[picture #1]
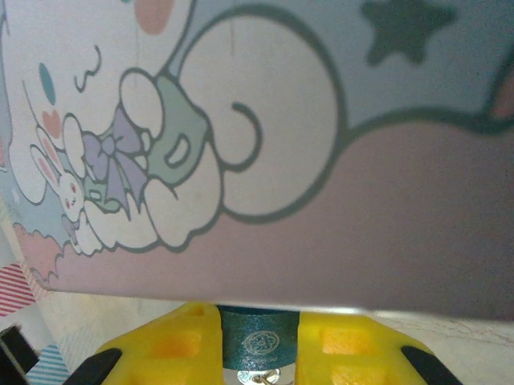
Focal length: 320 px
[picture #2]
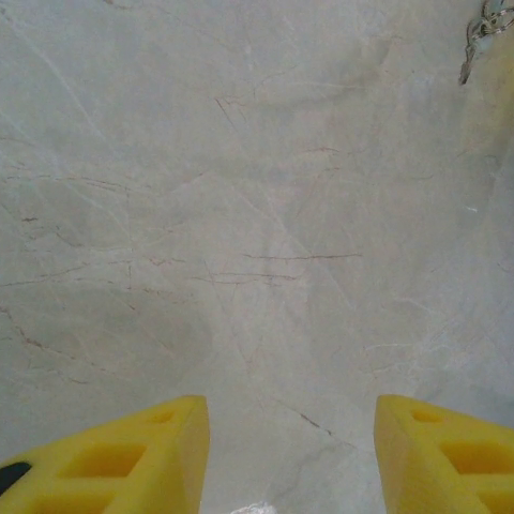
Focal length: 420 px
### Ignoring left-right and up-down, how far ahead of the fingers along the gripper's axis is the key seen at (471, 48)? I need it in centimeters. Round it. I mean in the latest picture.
13

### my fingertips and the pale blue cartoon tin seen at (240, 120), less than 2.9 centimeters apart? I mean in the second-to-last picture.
No.

